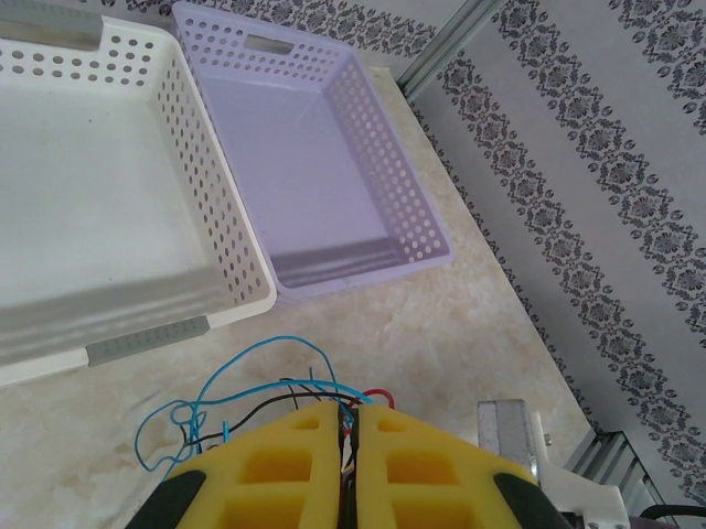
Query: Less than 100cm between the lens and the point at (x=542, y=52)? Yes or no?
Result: yes
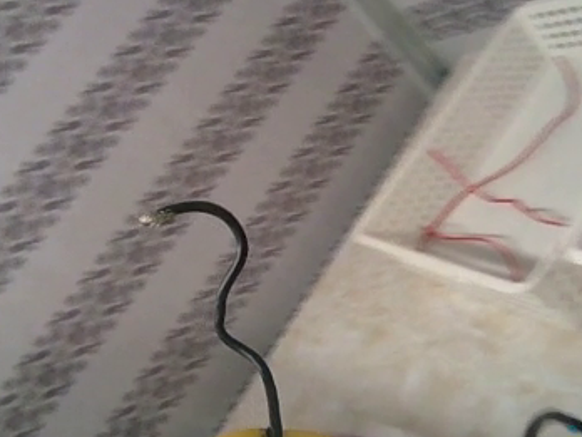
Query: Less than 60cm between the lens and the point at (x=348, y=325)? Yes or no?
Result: no
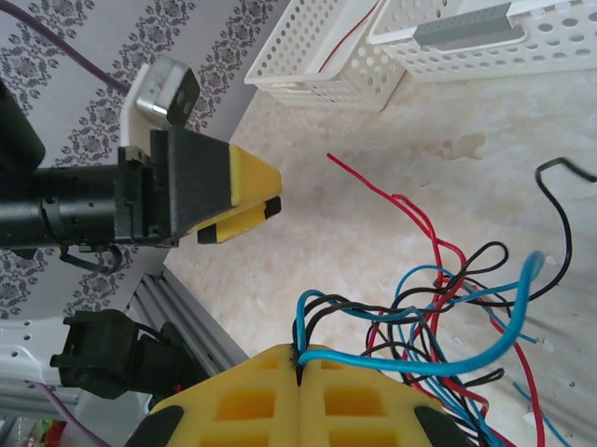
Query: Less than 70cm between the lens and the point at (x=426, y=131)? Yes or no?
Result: yes
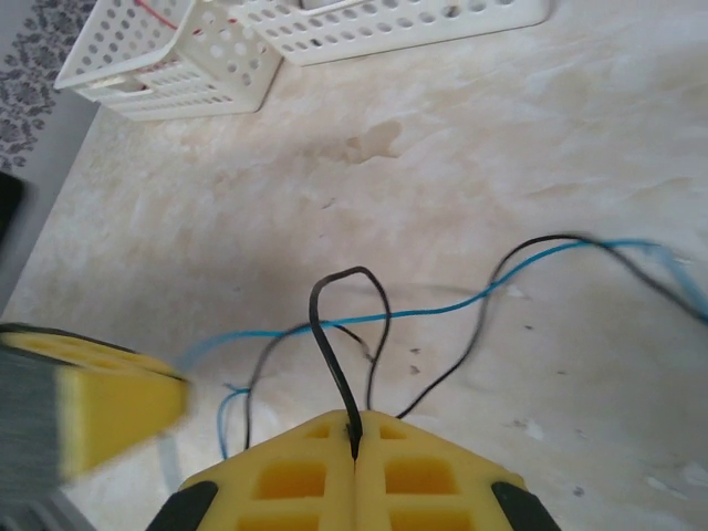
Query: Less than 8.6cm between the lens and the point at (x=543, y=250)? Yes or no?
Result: no
